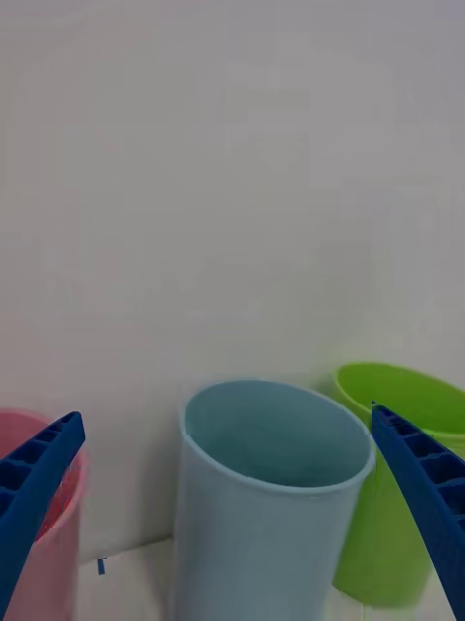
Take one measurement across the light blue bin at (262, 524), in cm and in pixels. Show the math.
Actual size ≈ 13.9 cm
Opposite edges: (177, 498), (354, 508)
Size in pixels = √((354 - 177)² + (508 - 498)²) = 177 px
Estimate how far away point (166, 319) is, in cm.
36.4
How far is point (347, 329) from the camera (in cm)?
46.3
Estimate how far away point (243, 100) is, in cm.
33.5
